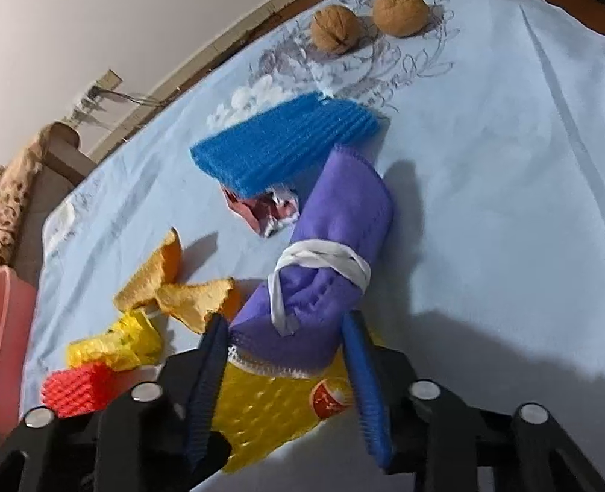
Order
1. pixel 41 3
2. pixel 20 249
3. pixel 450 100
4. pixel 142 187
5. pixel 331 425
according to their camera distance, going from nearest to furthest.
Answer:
pixel 331 425, pixel 450 100, pixel 142 187, pixel 20 249, pixel 41 3

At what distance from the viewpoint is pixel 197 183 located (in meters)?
0.260

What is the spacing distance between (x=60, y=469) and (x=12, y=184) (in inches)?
37.37

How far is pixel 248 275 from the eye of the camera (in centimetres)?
19.8

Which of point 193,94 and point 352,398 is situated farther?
point 193,94

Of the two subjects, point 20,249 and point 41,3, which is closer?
point 20,249

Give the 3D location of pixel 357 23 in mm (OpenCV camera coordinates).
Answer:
(39, -152, 219)

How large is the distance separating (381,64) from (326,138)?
0.276 feet

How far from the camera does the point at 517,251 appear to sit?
128 millimetres

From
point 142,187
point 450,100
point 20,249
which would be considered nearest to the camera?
point 450,100

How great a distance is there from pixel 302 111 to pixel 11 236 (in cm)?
74.7

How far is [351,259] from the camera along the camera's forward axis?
0.136 m

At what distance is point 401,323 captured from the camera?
143 mm

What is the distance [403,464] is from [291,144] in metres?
0.142

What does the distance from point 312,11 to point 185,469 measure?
0.302 metres

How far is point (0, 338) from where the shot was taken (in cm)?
27.5

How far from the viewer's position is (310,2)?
1359mm

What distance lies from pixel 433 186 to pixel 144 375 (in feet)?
0.638

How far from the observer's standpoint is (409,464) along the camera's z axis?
0.066 m

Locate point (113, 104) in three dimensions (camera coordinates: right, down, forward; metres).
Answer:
(-0.927, -0.690, 1.561)

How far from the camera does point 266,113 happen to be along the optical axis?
194mm

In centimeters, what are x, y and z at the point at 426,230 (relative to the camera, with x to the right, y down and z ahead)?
(5.3, -0.6, 15.3)

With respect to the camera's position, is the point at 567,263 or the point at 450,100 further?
the point at 450,100
